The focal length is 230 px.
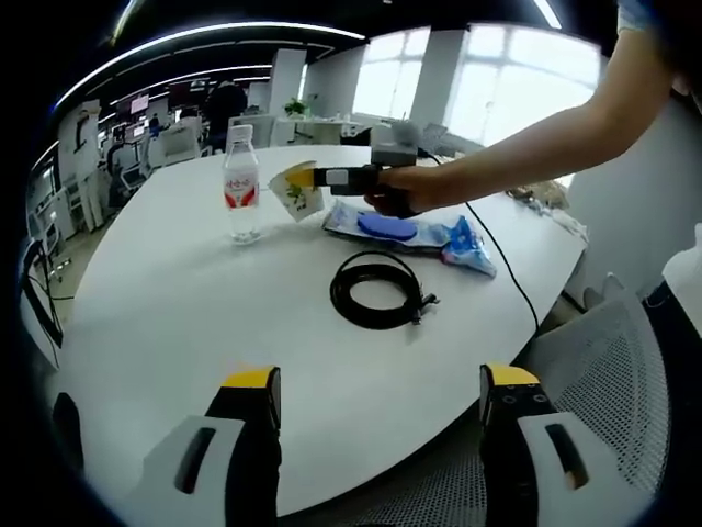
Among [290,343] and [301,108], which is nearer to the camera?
[290,343]

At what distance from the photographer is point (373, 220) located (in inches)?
16.55

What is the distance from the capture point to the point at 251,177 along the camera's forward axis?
264mm

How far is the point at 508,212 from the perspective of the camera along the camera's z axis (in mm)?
736

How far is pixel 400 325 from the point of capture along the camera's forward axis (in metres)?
0.254

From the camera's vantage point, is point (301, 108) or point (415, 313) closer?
point (415, 313)

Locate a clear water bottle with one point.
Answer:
(239, 183)

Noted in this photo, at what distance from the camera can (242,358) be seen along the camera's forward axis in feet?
0.605

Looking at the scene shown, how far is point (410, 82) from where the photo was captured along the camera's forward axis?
2613 mm

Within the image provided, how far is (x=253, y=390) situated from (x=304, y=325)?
0.153 m

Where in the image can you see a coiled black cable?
(376, 291)

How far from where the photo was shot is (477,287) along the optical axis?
1.107ft

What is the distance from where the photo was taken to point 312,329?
22.9cm

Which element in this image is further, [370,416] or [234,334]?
[234,334]

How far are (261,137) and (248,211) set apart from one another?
1862 millimetres

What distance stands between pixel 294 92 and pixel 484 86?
4429 mm

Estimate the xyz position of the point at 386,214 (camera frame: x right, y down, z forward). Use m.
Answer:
(0.020, -0.089, 0.357)

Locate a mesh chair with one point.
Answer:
(603, 384)

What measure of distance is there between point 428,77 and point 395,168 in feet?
10.610

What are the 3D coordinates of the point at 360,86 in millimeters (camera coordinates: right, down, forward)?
(-268, -3593, 3455)
